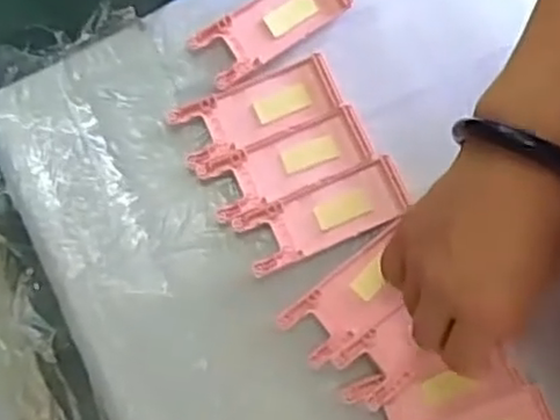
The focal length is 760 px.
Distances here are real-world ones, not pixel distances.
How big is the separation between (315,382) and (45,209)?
0.193 meters

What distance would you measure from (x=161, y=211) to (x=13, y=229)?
9.0 centimetres

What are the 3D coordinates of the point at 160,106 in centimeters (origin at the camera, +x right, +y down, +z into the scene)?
(-7.4, -6.4, 47.2)

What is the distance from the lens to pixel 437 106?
19.36 inches

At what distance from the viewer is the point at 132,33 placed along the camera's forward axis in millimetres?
477

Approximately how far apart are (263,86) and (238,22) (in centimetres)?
4.4

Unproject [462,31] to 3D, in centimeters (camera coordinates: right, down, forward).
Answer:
(11.8, -11.6, 49.8)

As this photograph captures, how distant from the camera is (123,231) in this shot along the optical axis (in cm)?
46.0

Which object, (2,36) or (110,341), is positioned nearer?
(110,341)

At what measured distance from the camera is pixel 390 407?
45.2 centimetres

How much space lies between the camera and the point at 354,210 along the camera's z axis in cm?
46.8

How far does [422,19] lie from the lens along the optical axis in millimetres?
498

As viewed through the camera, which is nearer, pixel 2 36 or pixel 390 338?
pixel 390 338

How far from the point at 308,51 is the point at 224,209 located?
116 mm

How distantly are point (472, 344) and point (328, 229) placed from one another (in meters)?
0.125

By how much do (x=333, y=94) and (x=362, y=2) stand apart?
0.065 metres

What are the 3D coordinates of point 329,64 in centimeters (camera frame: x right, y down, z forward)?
(3.2, -9.2, 48.6)

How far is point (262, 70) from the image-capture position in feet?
1.580

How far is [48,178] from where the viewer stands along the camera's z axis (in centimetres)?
46.2

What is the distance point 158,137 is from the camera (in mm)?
469
